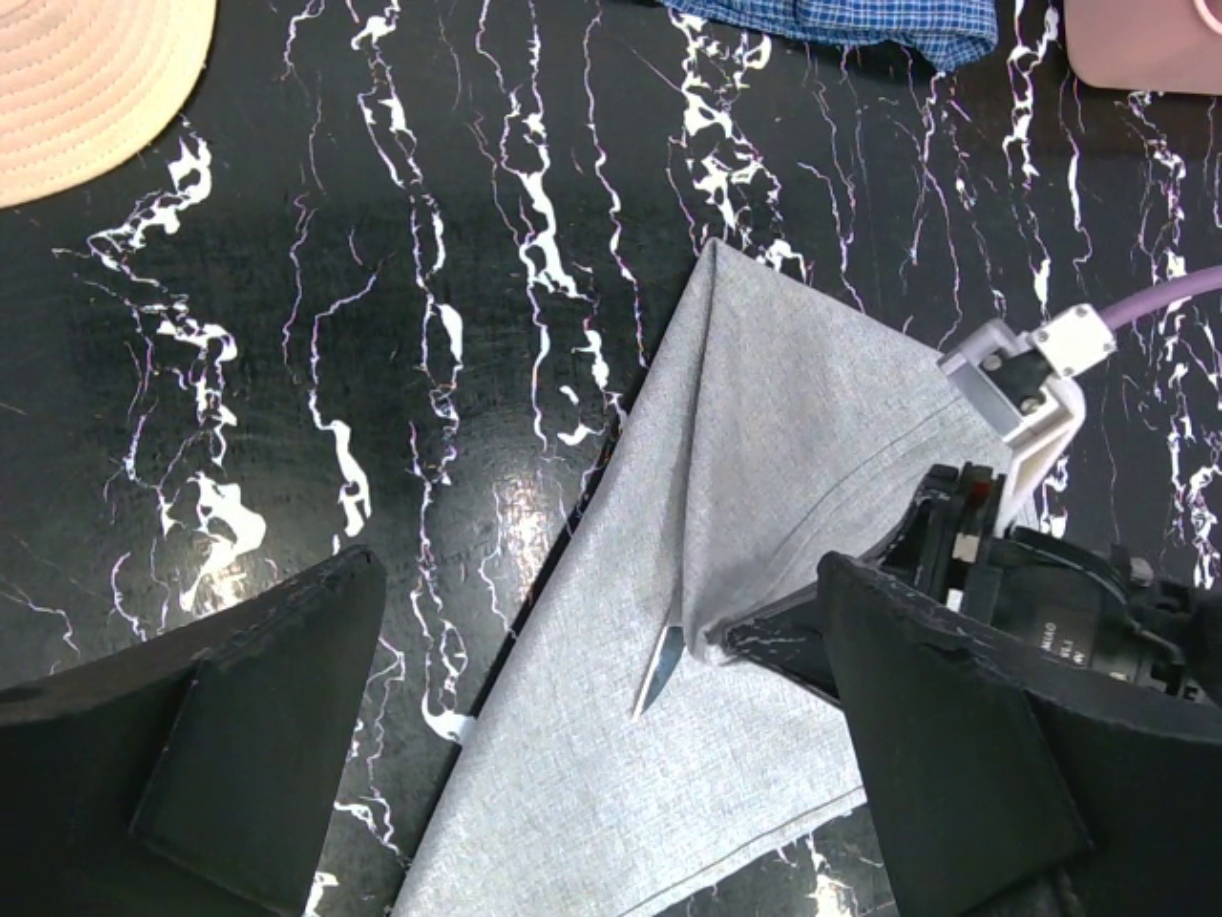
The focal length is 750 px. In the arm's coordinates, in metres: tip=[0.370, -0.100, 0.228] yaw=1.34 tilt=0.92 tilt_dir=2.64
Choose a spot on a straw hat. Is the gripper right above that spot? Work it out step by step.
Straw hat: at (96, 71)
Spot straight below the gripper: (456, 507)
Error right in the image ≈ -0.143 m
Error up in the image ≈ 0.169 m
Image right, in the arm's axes = (cos(yaw), sin(yaw)) = (cos(1.34), sin(1.34)) = (0.229, 0.973)
Image up, in the arm's axes = (-sin(yaw), cos(yaw)) = (-0.973, 0.229)
Move = error right × image right + error up × image up = -0.143 × (0.229, 0.973) + 0.169 × (-0.973, 0.229) = (-0.197, -0.100) m
New position = tip + move = (0.370, -0.100) + (-0.197, -0.100) = (0.173, -0.200) m
Distance to move = √((-0.197)² + (-0.100)²) = 0.221 m
Lined up (within 0.02 m)? 0.221 ≥ 0.02, so no
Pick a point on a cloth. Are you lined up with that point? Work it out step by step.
Cloth: at (791, 421)
Spot straight below the gripper: (456, 507)
Error right in the image ≈ 0.180 m
Error up in the image ≈ 0.047 m
Image right, in the arm's axes = (cos(yaw), sin(yaw)) = (cos(1.34), sin(1.34)) = (0.229, 0.973)
Image up, in the arm's axes = (-sin(yaw), cos(yaw)) = (-0.973, 0.229)
Move = error right × image right + error up × image up = 0.180 × (0.229, 0.973) + 0.047 × (-0.973, 0.229) = (-0.005, 0.186) m
New position = tip + move = (0.370, -0.100) + (-0.005, 0.186) = (0.365, 0.086) m
Distance to move = √((-0.005)² + 0.186²) = 0.186 m
Lined up (within 0.02 m)? 0.186 ≥ 0.02, so no
